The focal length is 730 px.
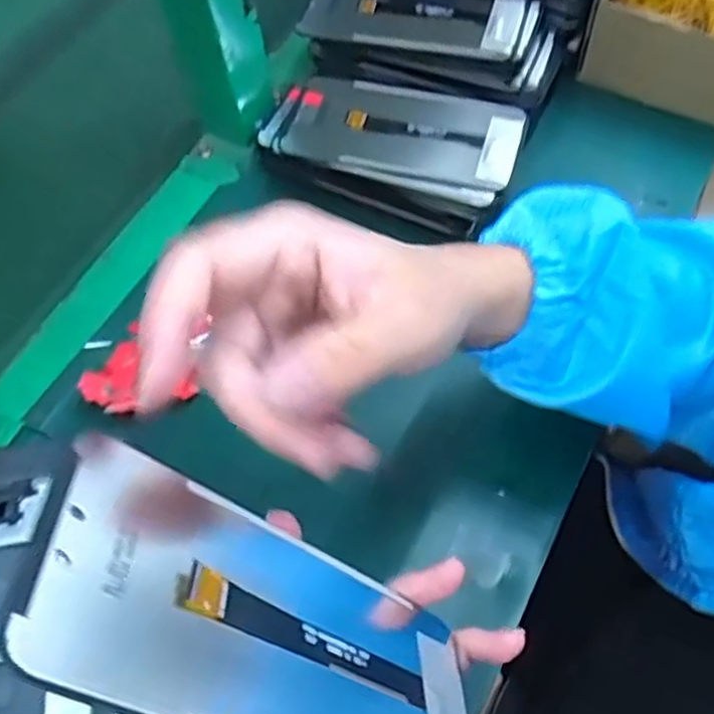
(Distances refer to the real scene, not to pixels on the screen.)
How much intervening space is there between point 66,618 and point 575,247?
0.232 m

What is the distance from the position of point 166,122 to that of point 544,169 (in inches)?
11.01

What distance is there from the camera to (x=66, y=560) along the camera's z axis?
0.587 ft

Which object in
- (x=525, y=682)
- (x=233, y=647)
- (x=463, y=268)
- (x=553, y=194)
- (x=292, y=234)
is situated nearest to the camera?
(x=233, y=647)

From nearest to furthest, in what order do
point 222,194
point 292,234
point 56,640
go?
point 56,640, point 292,234, point 222,194

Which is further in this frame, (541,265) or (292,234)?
(541,265)

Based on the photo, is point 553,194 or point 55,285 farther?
point 55,285

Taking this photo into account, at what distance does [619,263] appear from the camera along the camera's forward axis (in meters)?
0.313

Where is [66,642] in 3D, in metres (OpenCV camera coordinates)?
(-0.062, 0.062, 0.165)

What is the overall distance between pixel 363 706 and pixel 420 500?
219 millimetres

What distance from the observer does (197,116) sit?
55.7 cm

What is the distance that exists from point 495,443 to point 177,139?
322 mm

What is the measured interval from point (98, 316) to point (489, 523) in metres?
0.280

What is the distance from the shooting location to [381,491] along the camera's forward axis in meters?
0.431

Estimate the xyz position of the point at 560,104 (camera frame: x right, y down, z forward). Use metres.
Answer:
(0.156, -0.191, 0.551)

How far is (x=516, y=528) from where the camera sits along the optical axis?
1.376 ft

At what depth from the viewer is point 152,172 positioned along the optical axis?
55.8 cm

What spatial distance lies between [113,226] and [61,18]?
175mm

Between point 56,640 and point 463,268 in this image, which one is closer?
point 56,640

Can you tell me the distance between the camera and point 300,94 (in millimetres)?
537

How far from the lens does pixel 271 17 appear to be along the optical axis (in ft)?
2.247

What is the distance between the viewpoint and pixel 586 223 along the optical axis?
30.3cm

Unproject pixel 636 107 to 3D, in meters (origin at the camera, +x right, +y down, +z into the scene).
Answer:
(0.217, -0.193, 0.554)
